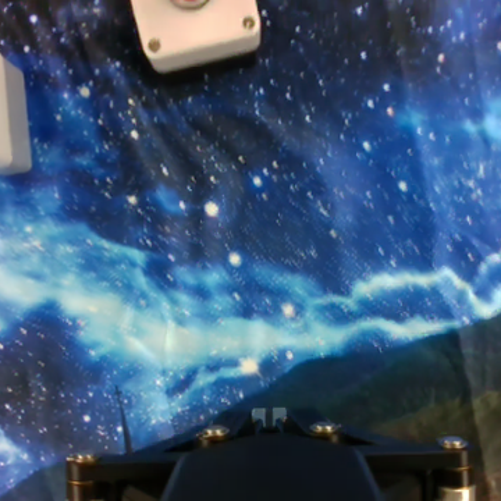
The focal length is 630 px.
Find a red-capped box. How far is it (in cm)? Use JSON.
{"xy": [195, 32], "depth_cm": 37.4}
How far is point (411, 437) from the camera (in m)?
0.446
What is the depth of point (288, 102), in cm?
44.2
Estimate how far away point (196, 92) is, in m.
0.440
